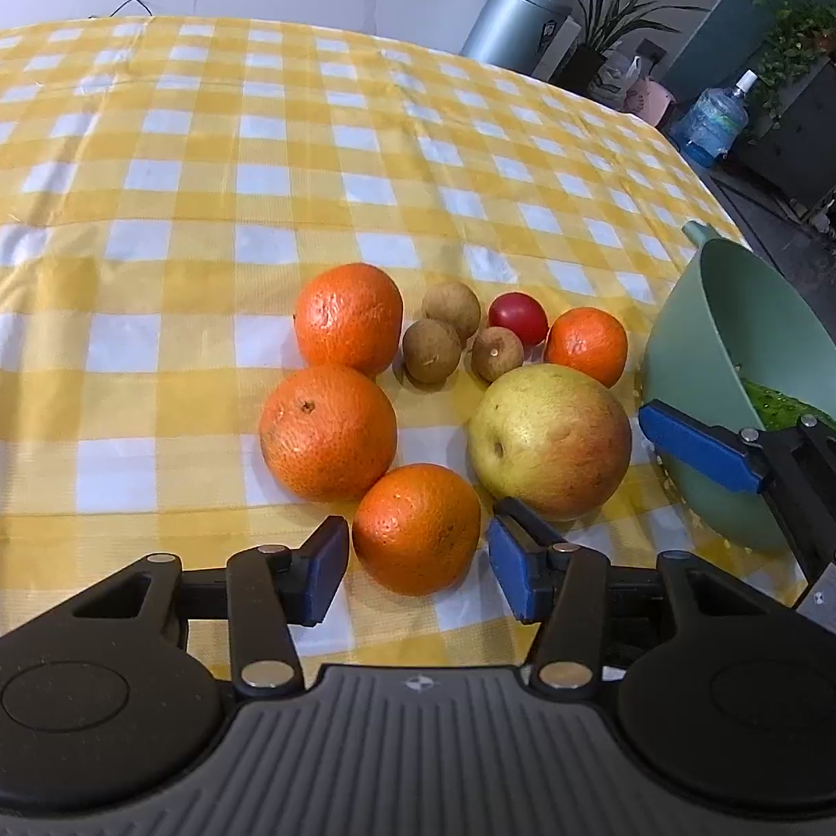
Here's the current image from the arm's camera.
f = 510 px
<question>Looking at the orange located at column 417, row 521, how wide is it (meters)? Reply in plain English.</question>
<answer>The physical width of the orange located at column 417, row 521 comes out to 0.039 meters.</answer>
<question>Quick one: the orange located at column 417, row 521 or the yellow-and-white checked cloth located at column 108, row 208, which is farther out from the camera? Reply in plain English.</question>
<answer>Between the yellow-and-white checked cloth located at column 108, row 208 and the orange located at column 417, row 521, the more distant from the lens is the yellow-and-white checked cloth.</answer>
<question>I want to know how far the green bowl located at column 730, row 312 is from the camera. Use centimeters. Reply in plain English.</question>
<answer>From the viewpoint of this photo, the green bowl located at column 730, row 312 is 30.1 centimeters away.</answer>
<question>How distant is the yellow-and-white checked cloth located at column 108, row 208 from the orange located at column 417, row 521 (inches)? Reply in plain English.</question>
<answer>Straight-line distance, the orange located at column 417, row 521 to the yellow-and-white checked cloth located at column 108, row 208: 8.2 inches.</answer>
